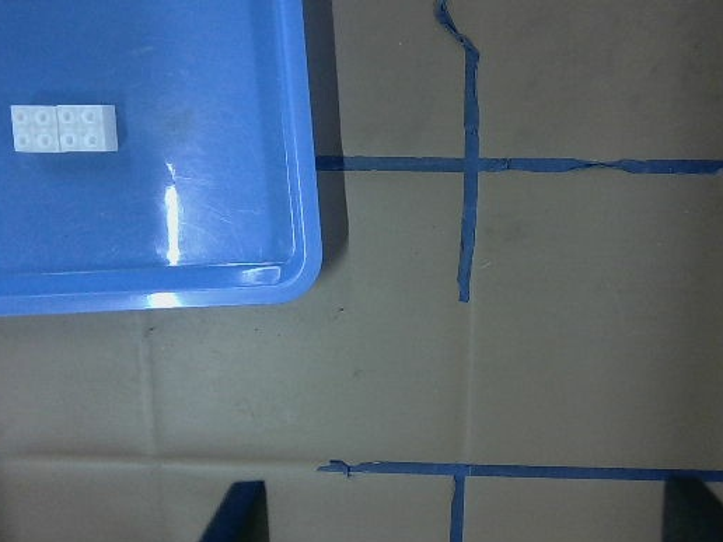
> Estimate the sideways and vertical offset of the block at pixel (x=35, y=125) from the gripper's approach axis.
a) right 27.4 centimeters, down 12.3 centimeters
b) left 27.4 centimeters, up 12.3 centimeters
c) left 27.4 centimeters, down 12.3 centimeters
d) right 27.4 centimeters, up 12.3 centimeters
b
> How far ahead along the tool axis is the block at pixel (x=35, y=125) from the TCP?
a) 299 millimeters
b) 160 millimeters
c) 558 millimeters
a
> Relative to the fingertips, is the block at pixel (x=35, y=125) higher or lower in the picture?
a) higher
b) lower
a
